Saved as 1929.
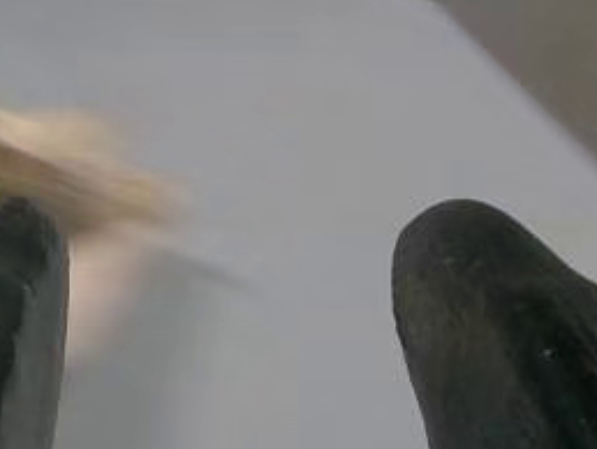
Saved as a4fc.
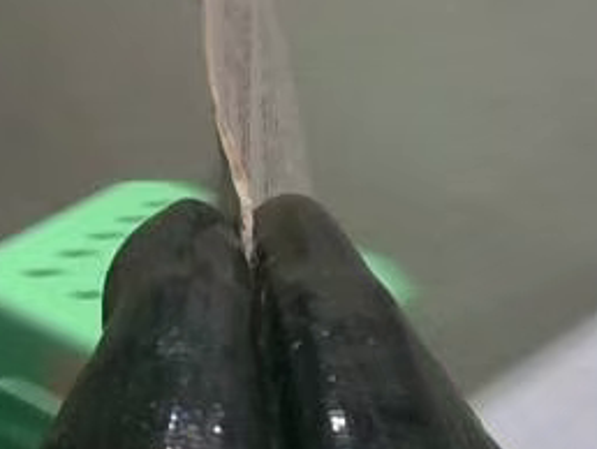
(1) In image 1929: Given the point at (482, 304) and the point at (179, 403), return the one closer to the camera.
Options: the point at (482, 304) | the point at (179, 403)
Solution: the point at (482, 304)
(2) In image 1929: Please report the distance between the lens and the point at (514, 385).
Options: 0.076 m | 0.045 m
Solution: 0.076 m
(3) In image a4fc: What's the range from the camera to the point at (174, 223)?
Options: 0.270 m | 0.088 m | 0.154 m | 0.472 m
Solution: 0.088 m
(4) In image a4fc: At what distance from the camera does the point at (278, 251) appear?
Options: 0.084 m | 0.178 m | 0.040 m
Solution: 0.084 m
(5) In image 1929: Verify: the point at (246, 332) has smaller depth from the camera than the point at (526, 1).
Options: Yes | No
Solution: Yes
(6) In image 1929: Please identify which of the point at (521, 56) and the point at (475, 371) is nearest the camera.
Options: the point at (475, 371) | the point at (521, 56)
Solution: the point at (475, 371)
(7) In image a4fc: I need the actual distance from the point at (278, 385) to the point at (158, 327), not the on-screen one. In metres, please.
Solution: 0.010 m
